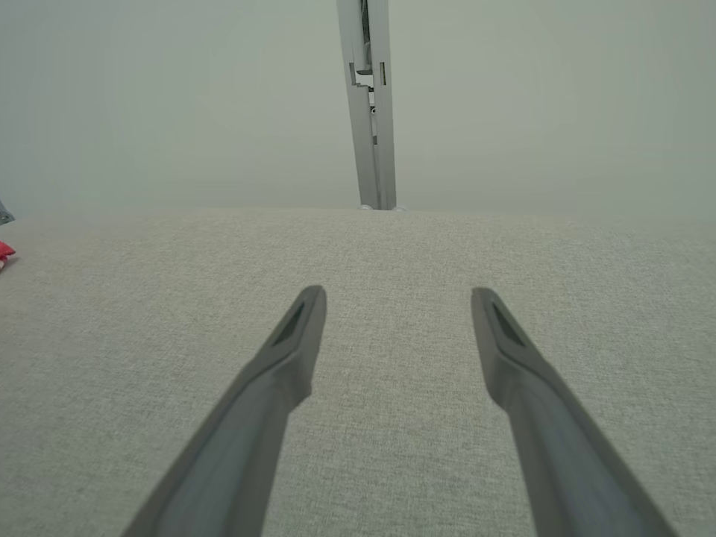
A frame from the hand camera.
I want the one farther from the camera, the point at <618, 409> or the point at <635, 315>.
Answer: the point at <635, 315>
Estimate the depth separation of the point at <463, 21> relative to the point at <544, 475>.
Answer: roughly 484 millimeters
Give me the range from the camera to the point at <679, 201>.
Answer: roughly 605 millimeters
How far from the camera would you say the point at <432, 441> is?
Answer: roughly 191 millimeters
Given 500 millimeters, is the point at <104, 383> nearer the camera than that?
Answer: yes
